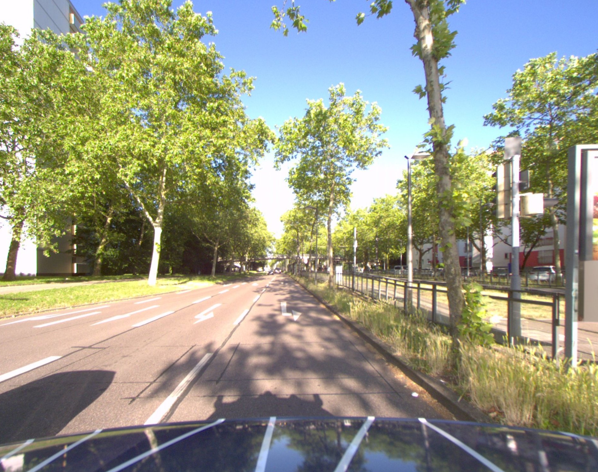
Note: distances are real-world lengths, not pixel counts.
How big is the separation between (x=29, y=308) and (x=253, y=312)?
9.11m

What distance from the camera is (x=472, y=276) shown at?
74.7ft

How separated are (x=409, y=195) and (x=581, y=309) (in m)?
5.31

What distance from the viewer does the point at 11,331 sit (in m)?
7.71

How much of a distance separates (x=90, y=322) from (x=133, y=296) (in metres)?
7.72

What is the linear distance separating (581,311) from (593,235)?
0.83m

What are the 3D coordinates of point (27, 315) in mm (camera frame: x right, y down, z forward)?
(-10429, 2995, 9873)

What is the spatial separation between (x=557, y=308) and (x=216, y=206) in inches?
1042

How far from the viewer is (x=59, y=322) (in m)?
9.10

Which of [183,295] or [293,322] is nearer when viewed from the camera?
[293,322]

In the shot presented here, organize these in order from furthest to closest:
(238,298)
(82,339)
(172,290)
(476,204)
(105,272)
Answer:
(105,272) → (172,290) → (238,298) → (82,339) → (476,204)

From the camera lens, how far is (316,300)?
46.3ft

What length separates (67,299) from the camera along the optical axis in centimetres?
1288

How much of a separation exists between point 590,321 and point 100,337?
30.8ft

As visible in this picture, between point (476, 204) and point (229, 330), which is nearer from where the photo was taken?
point (476, 204)

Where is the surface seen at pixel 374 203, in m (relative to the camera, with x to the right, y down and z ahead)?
(10.48, -4.60, 44.33)

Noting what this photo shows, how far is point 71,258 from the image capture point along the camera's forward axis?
126 feet

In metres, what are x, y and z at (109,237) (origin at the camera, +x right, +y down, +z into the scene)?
(-23.98, 0.10, 34.63)

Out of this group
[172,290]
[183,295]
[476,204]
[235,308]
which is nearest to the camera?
[476,204]

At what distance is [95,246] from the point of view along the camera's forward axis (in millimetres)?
35182

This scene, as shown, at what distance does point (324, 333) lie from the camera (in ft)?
23.5

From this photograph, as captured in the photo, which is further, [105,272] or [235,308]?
[105,272]

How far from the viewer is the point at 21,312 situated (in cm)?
990
